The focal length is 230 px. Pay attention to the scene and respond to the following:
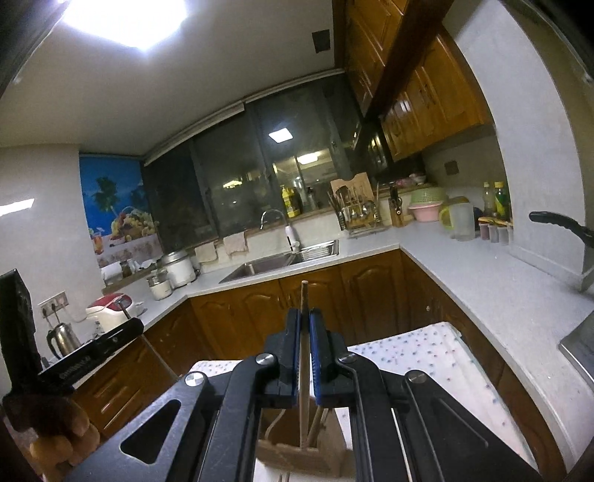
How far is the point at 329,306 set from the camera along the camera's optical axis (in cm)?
128.8

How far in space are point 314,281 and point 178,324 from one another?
0.921m

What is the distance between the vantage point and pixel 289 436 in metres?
0.240

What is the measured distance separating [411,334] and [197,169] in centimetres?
215.4

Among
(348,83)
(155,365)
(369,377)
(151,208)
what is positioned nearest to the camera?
(369,377)

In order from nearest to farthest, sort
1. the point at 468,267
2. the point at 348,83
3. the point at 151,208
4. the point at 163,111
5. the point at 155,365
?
the point at 468,267 < the point at 155,365 < the point at 163,111 < the point at 348,83 < the point at 151,208

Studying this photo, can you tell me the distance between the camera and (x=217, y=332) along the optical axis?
1.469 m

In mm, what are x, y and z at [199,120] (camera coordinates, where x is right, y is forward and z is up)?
(-979, 1749, 1284)

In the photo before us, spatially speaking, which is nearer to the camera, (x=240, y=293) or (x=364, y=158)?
(x=240, y=293)

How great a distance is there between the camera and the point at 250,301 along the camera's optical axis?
135.5 centimetres

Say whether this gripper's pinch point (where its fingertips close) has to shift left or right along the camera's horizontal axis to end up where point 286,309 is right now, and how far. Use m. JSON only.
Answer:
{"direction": "left", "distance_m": 0.092}

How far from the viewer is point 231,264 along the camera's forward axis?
6.200ft

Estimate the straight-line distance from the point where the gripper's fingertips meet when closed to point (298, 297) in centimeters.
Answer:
119.2

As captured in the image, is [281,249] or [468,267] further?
[281,249]

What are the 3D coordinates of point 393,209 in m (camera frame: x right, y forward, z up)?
(0.621, 1.445, 0.307)

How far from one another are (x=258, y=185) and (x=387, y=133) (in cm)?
114.6

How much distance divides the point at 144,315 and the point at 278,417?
1.348 meters

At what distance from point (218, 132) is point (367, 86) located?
4.557 ft

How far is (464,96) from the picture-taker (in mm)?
468

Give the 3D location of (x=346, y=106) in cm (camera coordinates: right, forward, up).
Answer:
(37.8, 160.8, 124.7)

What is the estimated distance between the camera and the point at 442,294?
635 millimetres

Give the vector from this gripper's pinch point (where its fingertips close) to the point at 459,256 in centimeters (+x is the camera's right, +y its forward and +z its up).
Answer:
(58.6, 58.1, 3.2)

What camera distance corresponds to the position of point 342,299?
49.77 inches

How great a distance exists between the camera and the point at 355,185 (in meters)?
1.508

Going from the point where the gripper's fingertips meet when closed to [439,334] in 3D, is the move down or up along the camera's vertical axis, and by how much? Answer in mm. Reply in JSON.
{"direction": "down", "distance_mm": 157}

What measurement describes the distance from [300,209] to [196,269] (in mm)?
1075

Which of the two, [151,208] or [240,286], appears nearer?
[240,286]
